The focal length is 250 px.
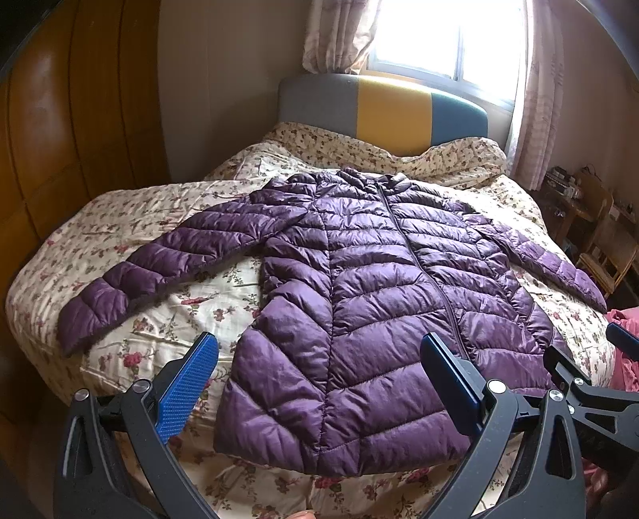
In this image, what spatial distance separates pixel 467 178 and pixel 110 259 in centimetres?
138.9

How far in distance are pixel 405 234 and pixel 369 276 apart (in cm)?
16.7

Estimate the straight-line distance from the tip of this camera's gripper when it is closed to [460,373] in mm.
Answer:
77

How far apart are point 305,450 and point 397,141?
1.21m

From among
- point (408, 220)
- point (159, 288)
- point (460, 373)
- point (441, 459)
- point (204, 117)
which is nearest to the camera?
point (460, 373)

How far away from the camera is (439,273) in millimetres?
331

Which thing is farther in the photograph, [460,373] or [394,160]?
[394,160]

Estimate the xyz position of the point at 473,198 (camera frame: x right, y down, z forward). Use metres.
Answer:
(0.580, -0.260, 0.772)

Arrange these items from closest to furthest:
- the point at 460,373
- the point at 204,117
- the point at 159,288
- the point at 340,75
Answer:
the point at 460,373 → the point at 159,288 → the point at 340,75 → the point at 204,117

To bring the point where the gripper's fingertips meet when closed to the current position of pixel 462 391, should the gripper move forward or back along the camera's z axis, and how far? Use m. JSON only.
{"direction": "back", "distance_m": 0.061}

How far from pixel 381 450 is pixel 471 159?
4.366 feet

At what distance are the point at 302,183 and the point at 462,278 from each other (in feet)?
1.17

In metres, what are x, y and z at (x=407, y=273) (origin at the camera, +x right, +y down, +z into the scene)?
(0.121, 0.008, 0.322)

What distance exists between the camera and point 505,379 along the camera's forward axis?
190 mm

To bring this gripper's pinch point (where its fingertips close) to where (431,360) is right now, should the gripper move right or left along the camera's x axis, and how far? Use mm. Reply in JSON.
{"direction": "right", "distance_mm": 51}

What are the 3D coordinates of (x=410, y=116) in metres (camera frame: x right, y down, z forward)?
(0.442, -0.728, 0.972)

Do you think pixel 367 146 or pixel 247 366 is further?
pixel 367 146

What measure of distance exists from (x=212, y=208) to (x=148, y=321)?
0.25 meters

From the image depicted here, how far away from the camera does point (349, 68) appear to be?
0.96 meters

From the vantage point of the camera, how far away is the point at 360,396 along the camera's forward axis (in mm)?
193

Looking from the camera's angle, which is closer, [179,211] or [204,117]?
[179,211]

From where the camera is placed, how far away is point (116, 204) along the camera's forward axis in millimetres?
544

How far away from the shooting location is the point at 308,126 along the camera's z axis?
3.354 ft

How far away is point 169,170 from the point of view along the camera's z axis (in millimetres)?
1560

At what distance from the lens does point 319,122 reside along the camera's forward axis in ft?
3.35

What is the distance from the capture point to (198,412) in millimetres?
191

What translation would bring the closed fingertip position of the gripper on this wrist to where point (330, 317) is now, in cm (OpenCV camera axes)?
(1.3, 2.1, 13.8)
